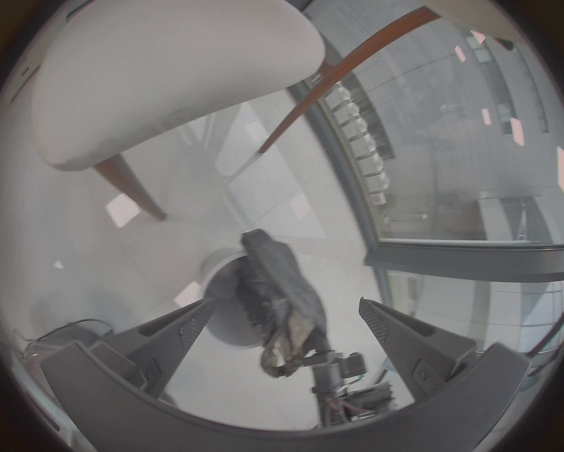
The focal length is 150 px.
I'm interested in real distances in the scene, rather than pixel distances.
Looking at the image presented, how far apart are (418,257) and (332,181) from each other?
662 millimetres

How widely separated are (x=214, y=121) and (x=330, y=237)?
28.44 inches

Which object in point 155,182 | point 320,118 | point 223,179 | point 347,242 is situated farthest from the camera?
point 347,242

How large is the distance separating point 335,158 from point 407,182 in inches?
15.52

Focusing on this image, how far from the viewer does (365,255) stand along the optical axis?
96.2cm

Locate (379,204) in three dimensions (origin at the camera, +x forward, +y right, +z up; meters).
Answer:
(0.814, 0.581, 0.130)

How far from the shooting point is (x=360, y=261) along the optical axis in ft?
3.058

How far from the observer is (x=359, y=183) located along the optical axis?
827 mm

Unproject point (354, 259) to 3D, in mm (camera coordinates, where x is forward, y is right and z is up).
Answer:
(885, 446, -202)

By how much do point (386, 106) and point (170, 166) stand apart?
86.5 cm

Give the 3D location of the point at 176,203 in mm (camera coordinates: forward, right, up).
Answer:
(409, -324, 70)

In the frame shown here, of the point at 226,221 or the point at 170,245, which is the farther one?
the point at 226,221

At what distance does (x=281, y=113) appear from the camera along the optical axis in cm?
60.7

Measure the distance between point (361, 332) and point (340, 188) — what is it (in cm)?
114.6

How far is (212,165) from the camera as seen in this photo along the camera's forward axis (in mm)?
466

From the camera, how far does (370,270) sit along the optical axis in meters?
1.019

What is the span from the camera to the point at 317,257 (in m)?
0.714

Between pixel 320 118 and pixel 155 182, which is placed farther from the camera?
pixel 320 118

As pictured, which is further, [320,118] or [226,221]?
[320,118]

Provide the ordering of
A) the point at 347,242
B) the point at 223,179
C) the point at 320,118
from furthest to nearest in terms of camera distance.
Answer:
the point at 347,242 → the point at 320,118 → the point at 223,179

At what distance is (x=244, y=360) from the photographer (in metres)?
0.494

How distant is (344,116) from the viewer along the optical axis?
63.9 centimetres

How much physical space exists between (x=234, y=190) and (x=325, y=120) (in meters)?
0.610
